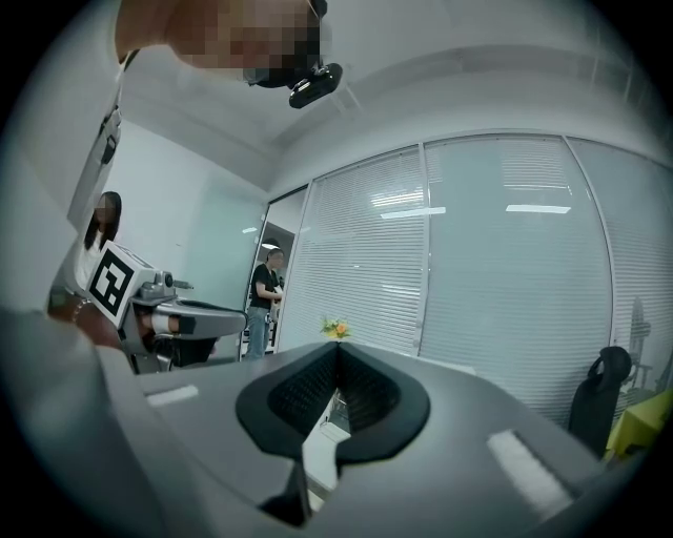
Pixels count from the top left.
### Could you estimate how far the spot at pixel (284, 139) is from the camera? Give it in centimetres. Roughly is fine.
211 cm.

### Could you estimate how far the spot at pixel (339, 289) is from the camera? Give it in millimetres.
1080 mm.

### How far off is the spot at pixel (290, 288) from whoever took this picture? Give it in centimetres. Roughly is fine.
138 cm.

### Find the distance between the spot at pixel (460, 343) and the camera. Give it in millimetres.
583 mm.

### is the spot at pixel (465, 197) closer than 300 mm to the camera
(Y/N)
N.

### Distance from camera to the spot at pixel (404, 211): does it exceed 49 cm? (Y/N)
Y.

